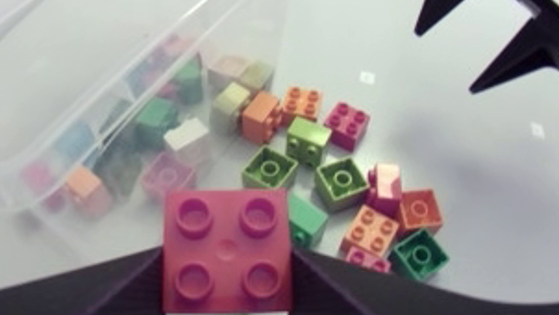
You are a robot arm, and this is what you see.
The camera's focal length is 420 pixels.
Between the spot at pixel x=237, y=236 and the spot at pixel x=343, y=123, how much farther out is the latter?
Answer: approx. 0.25 m
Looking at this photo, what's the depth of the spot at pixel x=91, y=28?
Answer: approx. 0.33 m
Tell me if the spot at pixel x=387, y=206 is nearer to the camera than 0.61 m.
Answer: yes
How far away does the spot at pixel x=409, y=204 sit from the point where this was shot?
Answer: approx. 0.31 m
